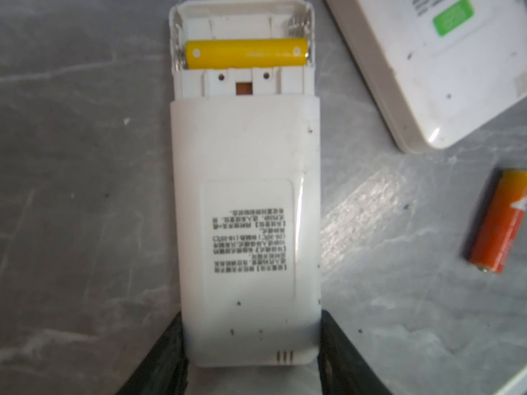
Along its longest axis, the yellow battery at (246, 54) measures 43 mm.
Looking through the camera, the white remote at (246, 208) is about 78 mm away.
